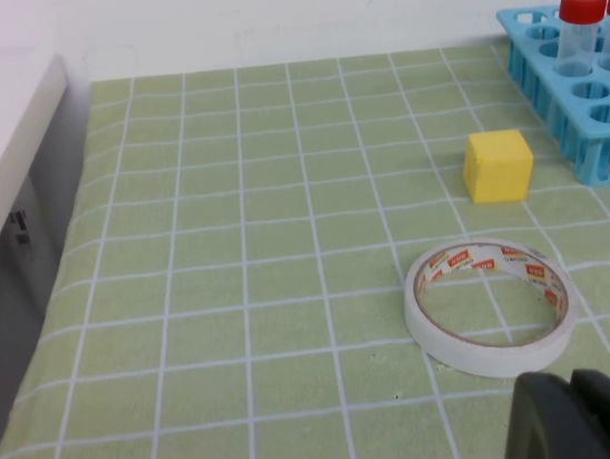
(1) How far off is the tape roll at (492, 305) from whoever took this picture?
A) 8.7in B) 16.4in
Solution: B
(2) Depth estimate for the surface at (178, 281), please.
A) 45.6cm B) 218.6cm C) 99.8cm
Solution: A
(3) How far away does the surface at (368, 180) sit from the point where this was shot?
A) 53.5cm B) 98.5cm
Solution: A
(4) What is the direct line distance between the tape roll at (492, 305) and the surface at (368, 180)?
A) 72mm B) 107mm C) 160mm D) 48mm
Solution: C
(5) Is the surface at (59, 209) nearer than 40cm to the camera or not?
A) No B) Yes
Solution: A
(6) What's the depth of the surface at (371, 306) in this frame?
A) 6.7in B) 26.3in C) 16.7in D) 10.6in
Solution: C
